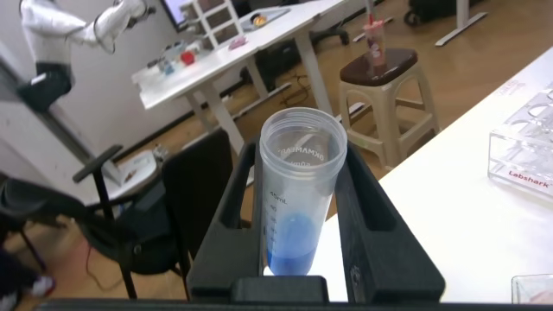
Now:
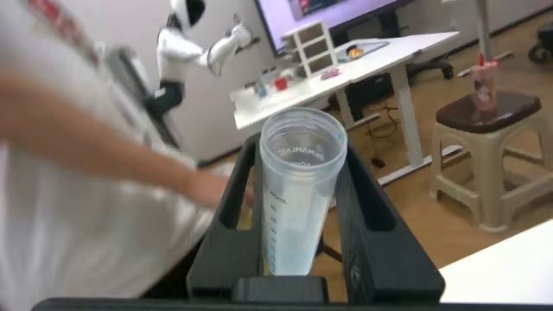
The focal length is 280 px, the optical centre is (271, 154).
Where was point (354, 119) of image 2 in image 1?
[268, 90]
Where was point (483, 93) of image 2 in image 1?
[375, 50]
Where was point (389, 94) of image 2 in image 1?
[297, 62]
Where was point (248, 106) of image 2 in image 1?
[155, 85]
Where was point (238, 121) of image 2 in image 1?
[146, 102]
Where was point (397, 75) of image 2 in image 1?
[301, 40]
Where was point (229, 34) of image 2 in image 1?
[117, 3]
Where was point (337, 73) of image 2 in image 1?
[244, 42]
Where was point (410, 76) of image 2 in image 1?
[314, 44]
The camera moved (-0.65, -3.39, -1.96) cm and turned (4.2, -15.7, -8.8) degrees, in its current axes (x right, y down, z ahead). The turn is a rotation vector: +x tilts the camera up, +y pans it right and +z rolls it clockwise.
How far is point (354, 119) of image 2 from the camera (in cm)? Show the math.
In image 1: (268, 90)
Lens distortion: small
With the camera's turn undone = (268, 90) rotated by (-4.2, 15.7, 8.8) degrees = (354, 116)
Shift in y = 116 - 119 = -3 px, too small to triangulate
Depth ≈ 265.0 cm
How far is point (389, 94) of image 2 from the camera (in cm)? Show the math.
In image 1: (297, 62)
Lens distortion: small
With the camera's turn undone = (297, 62) rotated by (-4.2, 15.7, 8.8) degrees = (390, 90)
Shift in y = 90 - 94 = -4 px, too small to triangulate
Depth ≈ 293.0 cm
